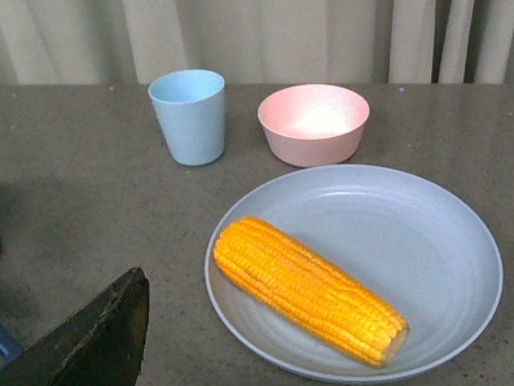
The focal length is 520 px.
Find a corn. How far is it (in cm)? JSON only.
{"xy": [263, 261], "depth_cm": 37.6}
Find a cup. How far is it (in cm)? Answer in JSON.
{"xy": [201, 122], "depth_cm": 52.6}
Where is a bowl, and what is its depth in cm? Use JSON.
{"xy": [312, 122], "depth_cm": 61.4}
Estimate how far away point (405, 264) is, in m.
0.43
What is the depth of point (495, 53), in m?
0.70
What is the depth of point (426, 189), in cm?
47.0
